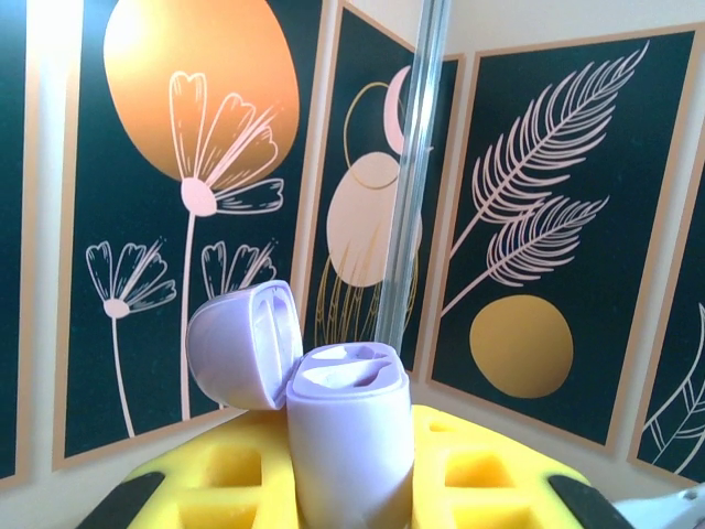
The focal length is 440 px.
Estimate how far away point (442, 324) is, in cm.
84.3
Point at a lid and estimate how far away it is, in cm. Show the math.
Pixel: (243, 335)
Edges: (233, 292), (257, 409)
Span in the image = sqrt((257 - 233)^2 + (409 - 292)^2) = 119 px
Real span: about 2.1 cm
Distance = focal length * real span / span in the image = 440 * 2.1 / 119 = 7.8 cm
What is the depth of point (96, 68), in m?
0.428
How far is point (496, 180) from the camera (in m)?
0.766
